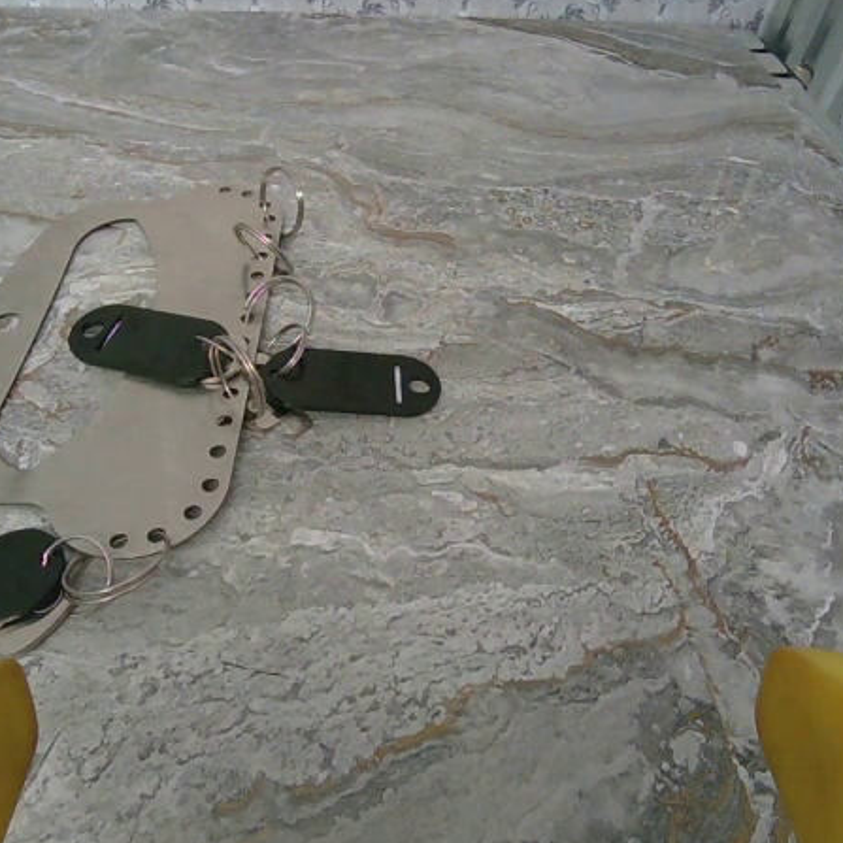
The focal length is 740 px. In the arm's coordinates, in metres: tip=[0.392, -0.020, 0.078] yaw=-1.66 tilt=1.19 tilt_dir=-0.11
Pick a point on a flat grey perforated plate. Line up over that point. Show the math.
Flat grey perforated plate: at (142, 468)
Going straight down, the gripper lands at: (379, 817)
Offset right in the picture ≈ -0.059 m
Offset up in the picture ≈ 0.078 m
Picture right, in the arm's axes = (cos(yaw), sin(yaw)) = (cos(-1.66), sin(-1.66)) = (-0.089, -0.996)
Picture up, in the arm's axes = (-sin(yaw), cos(yaw)) = (0.996, -0.089)
Move = offset right × picture right + offset up × picture up = -0.059 × (-0.089, -0.996) + 0.078 × (0.996, -0.089) = (0.083, 0.052) m
Goal = tip + move = (0.392, -0.020) + (0.083, 0.052) = (0.475, 0.032) m
Length of the move = √(0.083² + 0.052²) = 0.098 m
Lined up to begin with (within 0.02 m)? 0.098 ≥ 0.02, so no
